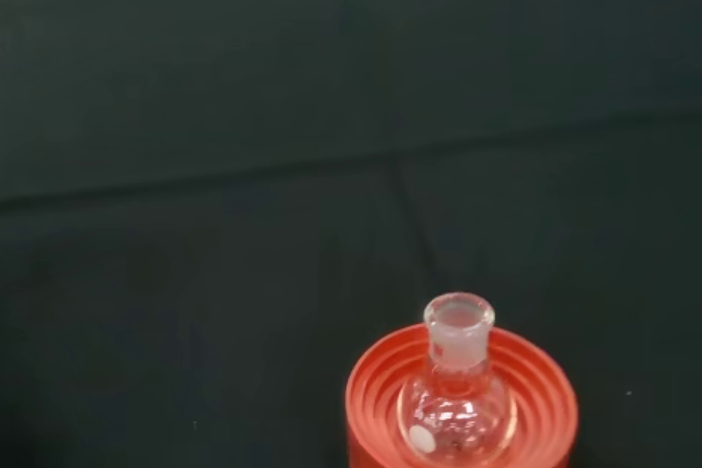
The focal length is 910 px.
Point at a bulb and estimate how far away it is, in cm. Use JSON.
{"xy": [456, 407], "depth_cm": 38.1}
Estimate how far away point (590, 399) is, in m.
0.446
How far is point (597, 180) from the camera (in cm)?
56.3
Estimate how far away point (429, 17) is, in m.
0.726
